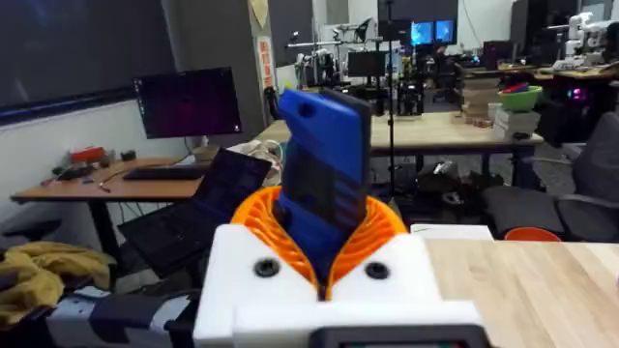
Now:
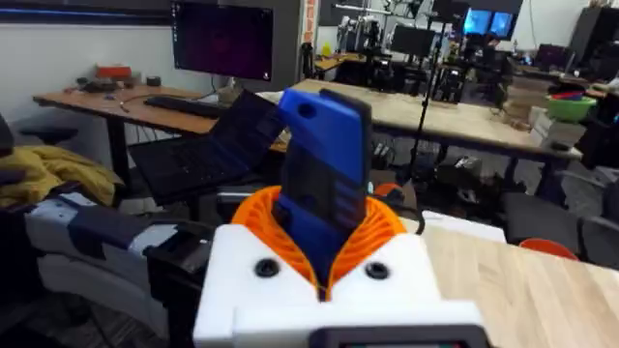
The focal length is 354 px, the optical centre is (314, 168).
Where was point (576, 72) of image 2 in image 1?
[523, 61]
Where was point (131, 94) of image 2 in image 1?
[108, 173]
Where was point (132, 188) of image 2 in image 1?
[125, 264]
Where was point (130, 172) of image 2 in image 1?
[120, 250]
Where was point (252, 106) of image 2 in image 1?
[231, 162]
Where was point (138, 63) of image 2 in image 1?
[110, 141]
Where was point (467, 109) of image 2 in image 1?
[431, 118]
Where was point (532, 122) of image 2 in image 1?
[492, 117]
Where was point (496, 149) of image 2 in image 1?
[466, 149]
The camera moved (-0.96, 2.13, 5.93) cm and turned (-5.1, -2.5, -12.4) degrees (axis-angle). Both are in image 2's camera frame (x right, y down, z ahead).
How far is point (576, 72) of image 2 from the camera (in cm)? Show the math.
In image 1: (523, 61)
Lens distortion: small
Corrected for the turn = (523, 61) rotated by (5.1, 2.5, 12.4) degrees = (573, 75)
Parallax in x = 573 - 576 = -3 px, too small to triangulate
Depth ~ 536.8 cm
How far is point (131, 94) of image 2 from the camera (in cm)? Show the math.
In image 1: (108, 173)
Lens distortion: small
Corrected for the turn = (108, 173) rotated by (5.1, 2.5, 12.4) degrees = (134, 100)
Parallax in y = 100 - 94 = 6 px, too small to triangulate
Depth ~ 202.1 cm
